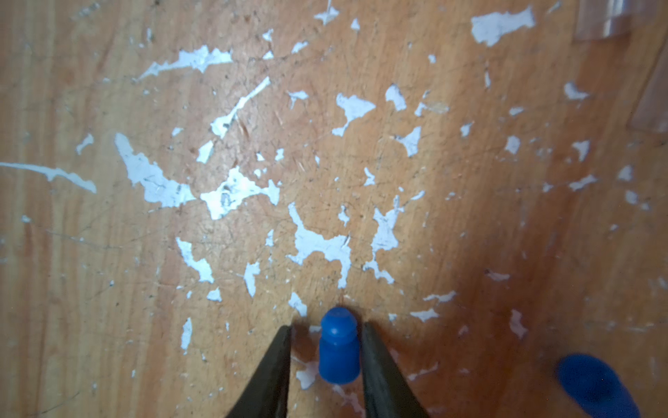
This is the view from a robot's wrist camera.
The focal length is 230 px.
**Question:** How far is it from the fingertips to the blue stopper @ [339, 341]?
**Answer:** 11 mm

